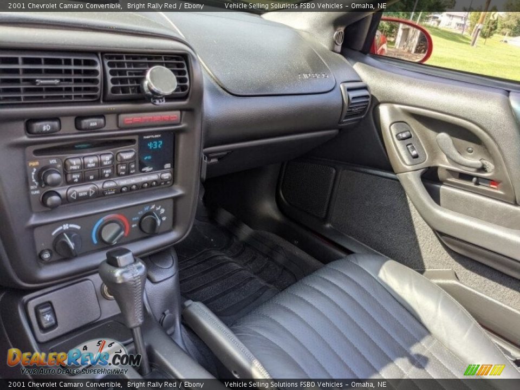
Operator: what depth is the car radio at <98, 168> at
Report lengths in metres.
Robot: 0.878 m
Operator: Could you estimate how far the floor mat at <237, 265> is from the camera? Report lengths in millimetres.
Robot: 1512 mm
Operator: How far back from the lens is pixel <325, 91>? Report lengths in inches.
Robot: 48.2 in
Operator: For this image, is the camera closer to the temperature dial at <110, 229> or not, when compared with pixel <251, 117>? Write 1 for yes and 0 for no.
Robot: 1
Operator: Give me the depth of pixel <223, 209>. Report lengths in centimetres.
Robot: 169.5 cm
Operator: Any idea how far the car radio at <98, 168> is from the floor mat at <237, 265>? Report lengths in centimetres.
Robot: 67.9 cm
